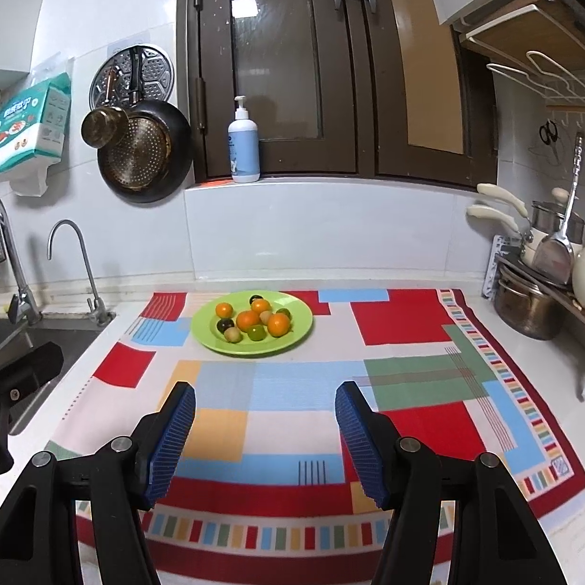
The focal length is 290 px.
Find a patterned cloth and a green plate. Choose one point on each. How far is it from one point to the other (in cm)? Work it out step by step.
Patterned cloth: pixel (264, 503), depth ≈ 24.2 cm
Green plate: pixel (204, 329), depth ≈ 50.9 cm
Offset across the image ≈ 18.8 cm
Depth offset = 50.9 - 24.2 = 26.7 cm
Distance = √(offset across the image² + depth offset²) = √(18.8² + 26.7²) = 32.7 cm
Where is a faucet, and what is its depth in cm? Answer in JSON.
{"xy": [22, 304], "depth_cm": 58.2}
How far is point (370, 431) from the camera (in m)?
0.083
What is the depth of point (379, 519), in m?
0.211
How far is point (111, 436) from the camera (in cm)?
31.2
